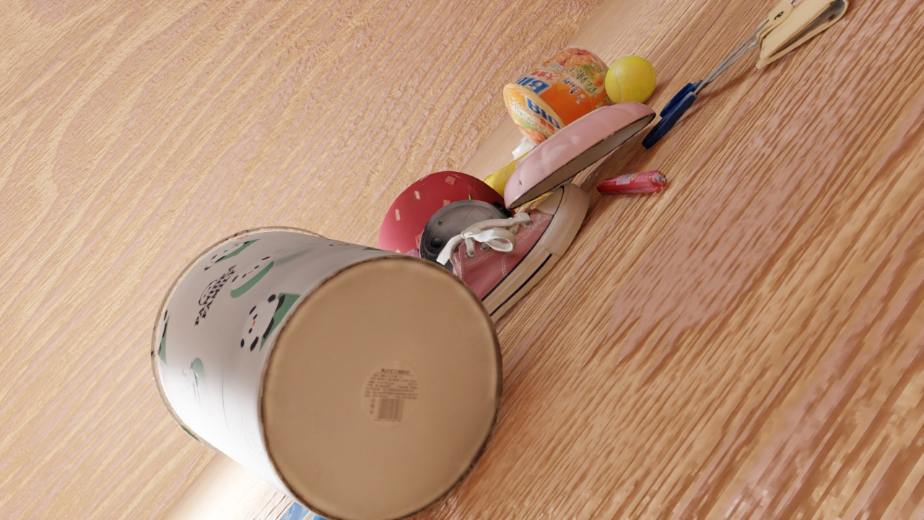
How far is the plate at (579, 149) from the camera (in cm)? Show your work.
Opposite edges: (503, 201), (649, 106)
Actual size across the view ≈ 19.5 cm
Size in pixels = √((649 - 503)² + (201 - 106)²) = 174 px
Focal length ≈ 660 px
Distance from the camera = focal length × actual size / size in pixels = 660 × 19.5 / 174 = 74.0 cm
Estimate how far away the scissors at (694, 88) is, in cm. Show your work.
Opposite edges: (642, 143), (767, 20)
Actual size across the view ≈ 17.3 cm
Size in pixels = √((767 - 642)² + (143 - 20)²) = 175 px
Distance from the camera = focal length × actual size / size in pixels = 660 × 17.3 / 175 = 65.2 cm
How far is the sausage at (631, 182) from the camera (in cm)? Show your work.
Opposite edges: (596, 188), (666, 179)
Actual size across the view ≈ 6.8 cm
Size in pixels = √((666 - 596)² + (188 - 179)²) = 71 px
Distance from the camera = focal length × actual size / size in pixels = 660 × 6.8 / 71 = 63.2 cm
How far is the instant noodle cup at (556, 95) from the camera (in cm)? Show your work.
Opposite edges: (512, 119), (607, 66)
Actual size across the view ≈ 15.6 cm
Size in pixels = √((607 - 512)² + (119 - 66)²) = 109 px
Distance from the camera = focal length × actual size / size in pixels = 660 × 15.6 / 109 = 94.5 cm
